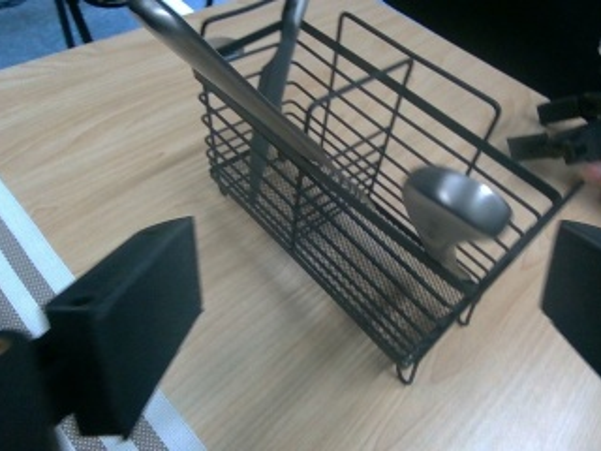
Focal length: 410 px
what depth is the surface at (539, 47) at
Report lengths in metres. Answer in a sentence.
From where the picture was taken, the surface at (539, 47) is about 1.088 metres away.
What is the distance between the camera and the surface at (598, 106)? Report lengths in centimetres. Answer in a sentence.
The estimated depth of the surface at (598, 106) from the camera is 36.7 centimetres.
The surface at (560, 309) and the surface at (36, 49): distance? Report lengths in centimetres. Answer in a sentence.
The vector from the surface at (560, 309) to the surface at (36, 49) has a length of 178.0 centimetres.
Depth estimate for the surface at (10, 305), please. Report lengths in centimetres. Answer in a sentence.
The distance between the lens and the surface at (10, 305) is 27.6 centimetres.
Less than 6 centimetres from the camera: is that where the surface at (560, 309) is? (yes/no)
no
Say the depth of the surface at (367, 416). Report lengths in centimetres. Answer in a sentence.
In this image, the depth of the surface at (367, 416) is roughly 24.4 centimetres.
